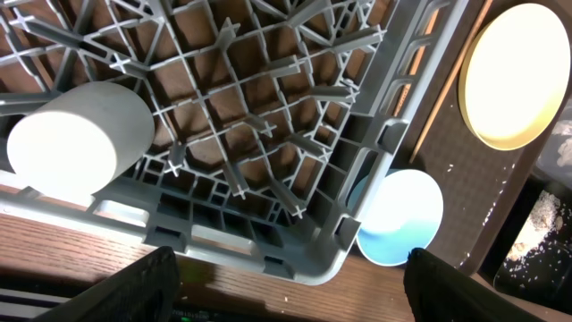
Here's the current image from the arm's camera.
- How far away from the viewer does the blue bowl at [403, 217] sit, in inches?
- 15.0 inches
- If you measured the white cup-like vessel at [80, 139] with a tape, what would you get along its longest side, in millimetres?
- 102 millimetres
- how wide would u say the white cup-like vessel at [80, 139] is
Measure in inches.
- 2.5 inches
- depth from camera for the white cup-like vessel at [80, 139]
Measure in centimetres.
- 17.4 centimetres
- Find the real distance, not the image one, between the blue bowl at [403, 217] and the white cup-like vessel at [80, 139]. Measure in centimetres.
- 35.6 centimetres
